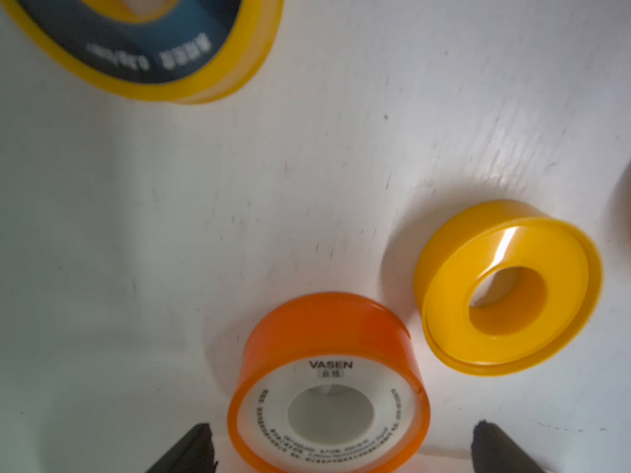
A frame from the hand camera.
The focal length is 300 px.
Does the yellow roll near (507, 286) sit on the left-hand side of the gripper in this picture? Write 1 for yes and 0 for no.
Answer:
0
In the gripper's own coordinates, how far up or down is the yellow roll near (507, 286) from its approach axis? Answer in a sentence.
Answer:
In the wrist view, the vertical jog that puts the tool tip in line with the yellow roll near (507, 286) is 0.031 metres up.
how far do I still have to push forward to be even with the yellow roll near (507, 286)
Answer in a sentence.
Answer:
Moving straight along its axis, the tool tip reaches the level of the yellow roll near (507, 286) after 0.035 metres.
